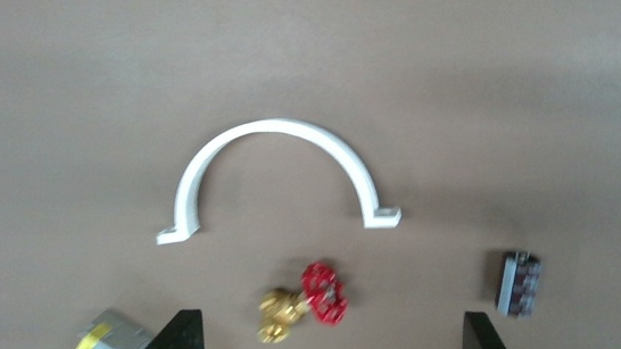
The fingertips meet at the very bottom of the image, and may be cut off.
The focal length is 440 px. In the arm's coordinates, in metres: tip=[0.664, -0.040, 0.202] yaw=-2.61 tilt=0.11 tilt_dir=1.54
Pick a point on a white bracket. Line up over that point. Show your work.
White bracket: at (378, 216)
Where the gripper would land: (361, 207)
Gap right in the image ~ 0.013 m
Gap up in the image ~ -0.008 m
Image right, in the arm's axes = (cos(yaw), sin(yaw)) = (cos(-2.61), sin(-2.61)) = (-0.862, -0.507)
Image up, in the arm's axes = (-sin(yaw), cos(yaw)) = (0.507, -0.862)
Move = gap right * image right + gap up * image up = 0.013 * (-0.862, -0.507) + (-0.008) * (0.507, -0.862) = (-0.015, 0.000) m
Target = tip + move = (0.664, -0.040) + (-0.015, 0.000) = (0.649, -0.040) m
Distance to move = sqrt((-0.015)**2 + 0.000**2) = 0.015 m
Lined up already (within 0.02 m)? 0.015 < 0.02, so yes
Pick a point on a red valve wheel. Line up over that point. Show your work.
Red valve wheel: at (323, 289)
Where the gripper would land: (361, 207)
Gap right in the image ~ -0.031 m
Gap up in the image ~ -0.064 m
Image right, in the arm's axes = (cos(yaw), sin(yaw)) = (cos(-2.61), sin(-2.61)) = (-0.862, -0.507)
Image up, in the arm's axes = (-sin(yaw), cos(yaw)) = (0.507, -0.862)
Move = gap right * image right + gap up * image up = -0.031 * (-0.862, -0.507) + (-0.064) * (0.507, -0.862) = (-0.006, 0.071) m
Target = tip + move = (0.664, -0.040) + (-0.006, 0.071) = (0.658, 0.031) m
Distance to move = sqrt((-0.006)**2 + 0.071**2) = 0.071 m
Lined up already (within 0.02 m)? 0.071 >= 0.02, so no
